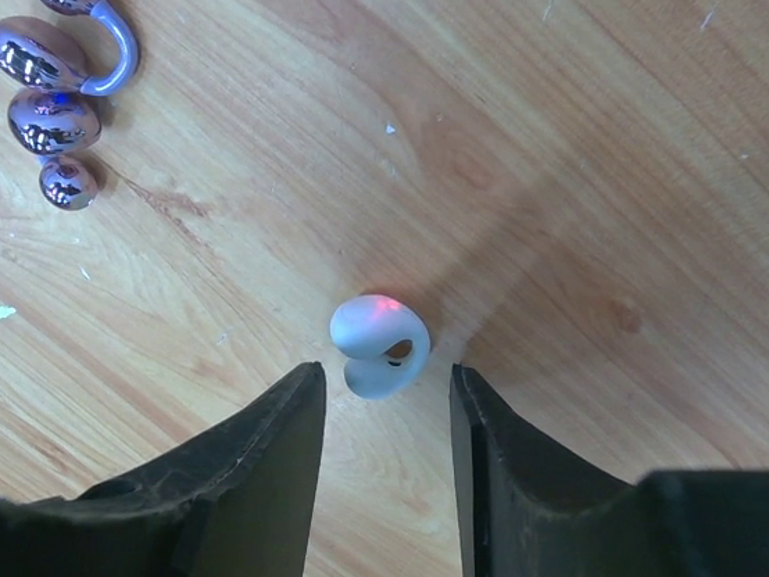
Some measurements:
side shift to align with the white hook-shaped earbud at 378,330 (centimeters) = 0.1 left
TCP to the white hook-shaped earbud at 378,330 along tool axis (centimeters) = 0.5
